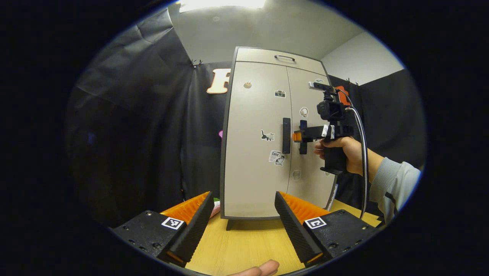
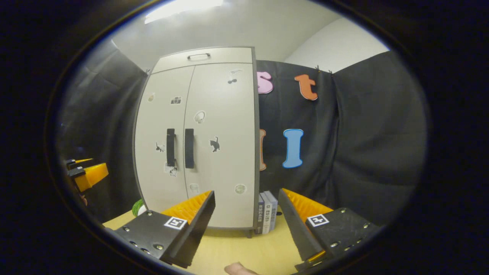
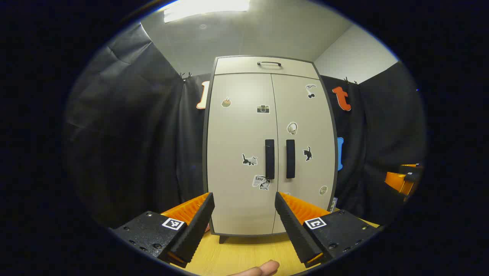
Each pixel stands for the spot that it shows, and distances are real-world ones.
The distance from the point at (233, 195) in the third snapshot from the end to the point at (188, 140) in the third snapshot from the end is 0.617 meters.
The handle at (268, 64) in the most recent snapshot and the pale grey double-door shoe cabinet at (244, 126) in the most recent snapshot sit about 0.367 meters from each other.
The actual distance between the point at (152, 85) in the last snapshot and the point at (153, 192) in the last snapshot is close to 0.729 meters.
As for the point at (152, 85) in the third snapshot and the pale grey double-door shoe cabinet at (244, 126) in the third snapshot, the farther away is the point at (152, 85) in the third snapshot.
